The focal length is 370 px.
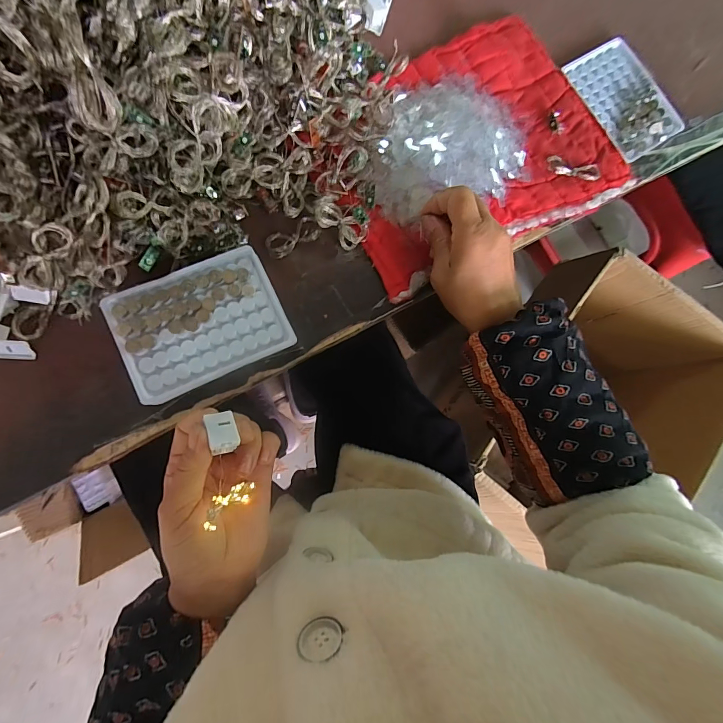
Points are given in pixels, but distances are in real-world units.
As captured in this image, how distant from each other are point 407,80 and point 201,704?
0.525m

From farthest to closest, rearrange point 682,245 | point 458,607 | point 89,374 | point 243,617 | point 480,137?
1. point 682,245
2. point 480,137
3. point 89,374
4. point 243,617
5. point 458,607

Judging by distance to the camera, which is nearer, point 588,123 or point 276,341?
point 276,341

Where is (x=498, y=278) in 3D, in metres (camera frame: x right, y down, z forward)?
(0.111, -0.068, 0.298)

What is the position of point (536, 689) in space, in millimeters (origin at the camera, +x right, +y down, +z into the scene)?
(71, 132, 147)

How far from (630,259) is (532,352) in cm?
52.4

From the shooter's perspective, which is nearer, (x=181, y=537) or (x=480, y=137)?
(x=181, y=537)

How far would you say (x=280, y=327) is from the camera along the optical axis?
1.038 feet

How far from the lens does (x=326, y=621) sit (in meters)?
0.200

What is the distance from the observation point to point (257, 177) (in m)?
0.317

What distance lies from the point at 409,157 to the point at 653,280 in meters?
0.568

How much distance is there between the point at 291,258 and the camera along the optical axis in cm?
34.7

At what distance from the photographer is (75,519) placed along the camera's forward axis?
0.747m

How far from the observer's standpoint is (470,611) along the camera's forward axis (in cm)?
17.9

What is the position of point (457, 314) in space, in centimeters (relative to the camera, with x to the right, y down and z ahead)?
(8.3, -4.1, 31.8)

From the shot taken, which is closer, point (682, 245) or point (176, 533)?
point (176, 533)

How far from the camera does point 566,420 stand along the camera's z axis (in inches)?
11.55

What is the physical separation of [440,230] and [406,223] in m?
0.055

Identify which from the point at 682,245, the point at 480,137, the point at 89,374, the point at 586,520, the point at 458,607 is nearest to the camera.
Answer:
the point at 458,607

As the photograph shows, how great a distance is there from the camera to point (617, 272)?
0.677 m

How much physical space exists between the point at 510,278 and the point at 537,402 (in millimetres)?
104

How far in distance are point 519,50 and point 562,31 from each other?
0.069 metres

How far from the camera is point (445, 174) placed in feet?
1.178
